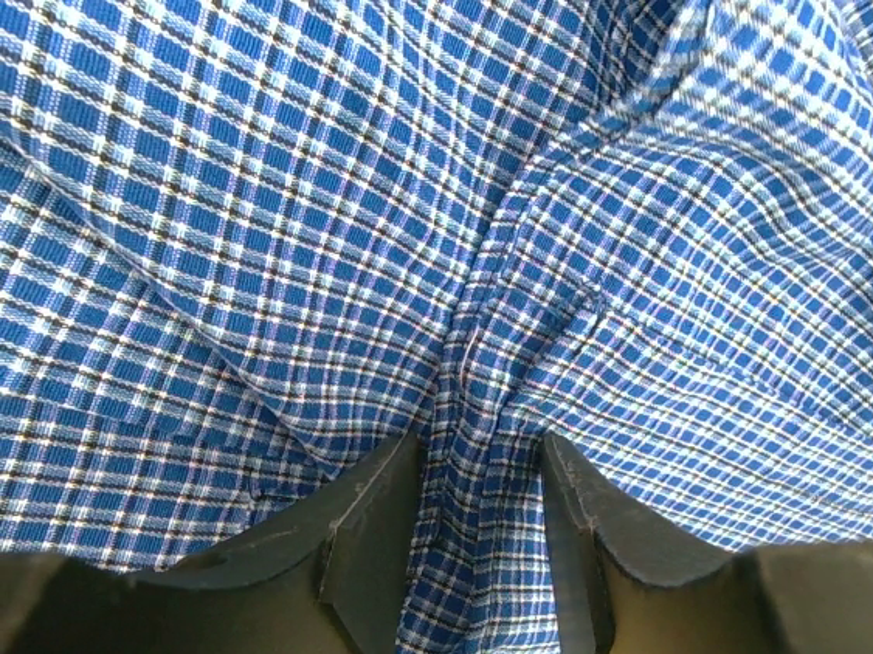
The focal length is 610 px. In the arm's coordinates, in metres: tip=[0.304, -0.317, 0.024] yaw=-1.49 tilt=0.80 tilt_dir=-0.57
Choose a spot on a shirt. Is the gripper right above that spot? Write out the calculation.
Shirt: at (667, 233)
Going straight down, the gripper lands at: (476, 446)
Error right in the picture: about 0.045 m
Error up in the picture: about 0.051 m
Picture right, in the arm's axes = (cos(yaw), sin(yaw)) = (cos(-1.49), sin(-1.49)) = (0.081, -0.997)
Picture up, in the arm's axes = (-sin(yaw), cos(yaw)) = (0.997, 0.081)
Move = error right * picture right + error up * picture up = 0.045 * (0.081, -0.997) + 0.051 * (0.997, 0.081) = (0.054, -0.041) m
Goal = tip + move = (0.304, -0.317) + (0.054, -0.041) = (0.358, -0.358) m
Length of the move = sqrt(0.054^2 + (-0.041)^2) = 0.068 m
Lined up (within 0.02 m)? 0.068 >= 0.02, so no
